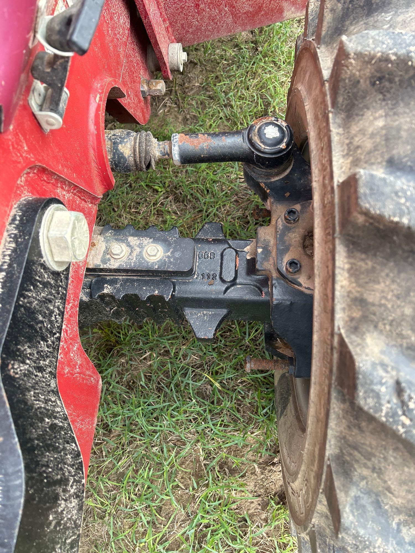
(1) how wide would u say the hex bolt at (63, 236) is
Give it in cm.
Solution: 5.0 cm
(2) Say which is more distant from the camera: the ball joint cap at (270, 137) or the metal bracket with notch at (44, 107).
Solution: the ball joint cap
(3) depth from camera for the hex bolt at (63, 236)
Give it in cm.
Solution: 53.6 cm
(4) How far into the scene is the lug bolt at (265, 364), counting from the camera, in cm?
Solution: 83.9 cm
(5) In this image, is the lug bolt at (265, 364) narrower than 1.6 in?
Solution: yep
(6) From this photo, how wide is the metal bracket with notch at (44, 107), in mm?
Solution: 39 mm
